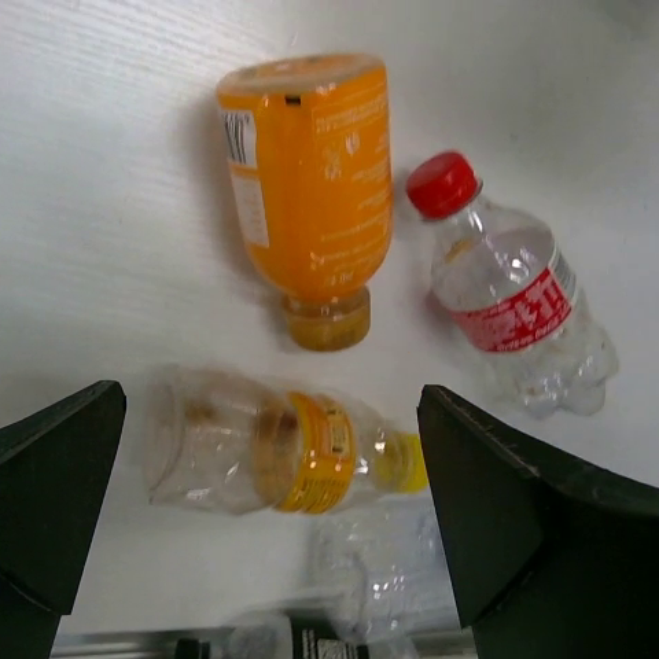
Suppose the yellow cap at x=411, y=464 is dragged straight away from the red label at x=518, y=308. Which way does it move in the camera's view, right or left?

left

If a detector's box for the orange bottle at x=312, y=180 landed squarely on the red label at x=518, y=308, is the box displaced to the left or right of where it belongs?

right

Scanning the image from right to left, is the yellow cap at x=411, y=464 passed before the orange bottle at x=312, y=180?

yes

